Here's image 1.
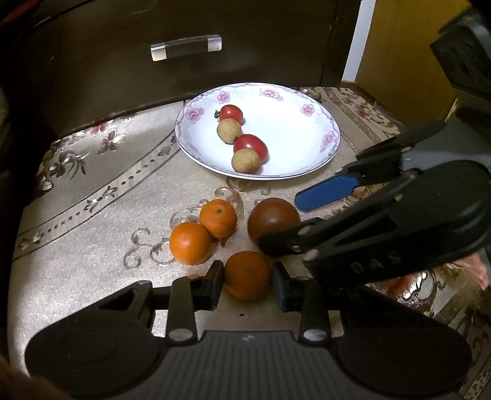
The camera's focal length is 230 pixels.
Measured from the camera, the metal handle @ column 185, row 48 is 0.219 m away.
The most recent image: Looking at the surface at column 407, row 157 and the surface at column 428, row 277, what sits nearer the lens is the surface at column 407, row 157.
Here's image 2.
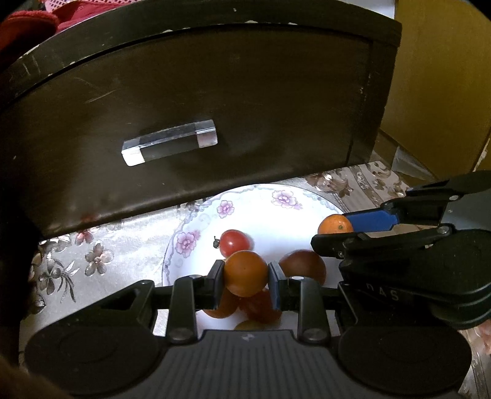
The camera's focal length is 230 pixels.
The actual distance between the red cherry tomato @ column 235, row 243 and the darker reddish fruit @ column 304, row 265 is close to 0.065 m.
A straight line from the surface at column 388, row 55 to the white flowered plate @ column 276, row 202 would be 0.225 m long.
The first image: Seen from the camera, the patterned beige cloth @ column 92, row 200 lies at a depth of 0.202 m.
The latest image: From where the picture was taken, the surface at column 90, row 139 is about 0.171 m away.
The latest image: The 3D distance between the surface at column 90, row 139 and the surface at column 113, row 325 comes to 0.188 m.
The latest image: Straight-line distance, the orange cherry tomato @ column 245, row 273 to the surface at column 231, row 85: 0.158 m.
